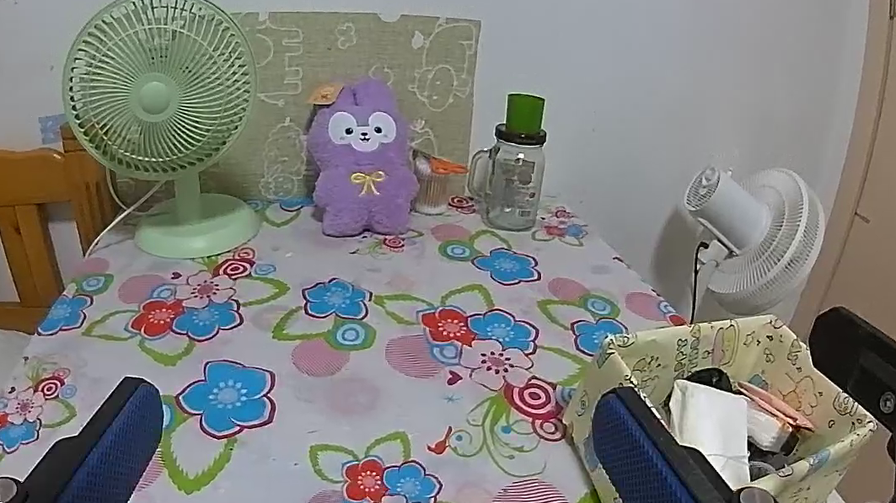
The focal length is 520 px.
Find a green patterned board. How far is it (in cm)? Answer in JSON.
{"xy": [370, 67], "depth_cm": 73.2}
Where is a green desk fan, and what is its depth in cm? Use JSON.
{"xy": [168, 118], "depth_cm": 49.8}
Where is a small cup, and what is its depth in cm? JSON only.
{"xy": [433, 185], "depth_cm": 73.5}
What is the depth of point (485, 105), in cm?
78.1
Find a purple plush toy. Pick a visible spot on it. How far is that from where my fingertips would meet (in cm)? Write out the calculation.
Where the fingertips would meet: at (374, 369), depth ≈ 13.1 cm
Purple plush toy: at (363, 170), depth ≈ 66.5 cm
Ahead = object depth - fingertip depth = 66.5 - 13.1 = 53.4 cm
Right of the fingertips ≈ -1.4 cm
Down from the fingertips ≈ -11.7 cm
Distance = √(ahead² + right² + down²) = √(53.4² + (-1.4)² + (-11.7)²) = 54.7 cm
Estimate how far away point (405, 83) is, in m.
0.750
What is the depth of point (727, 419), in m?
0.273
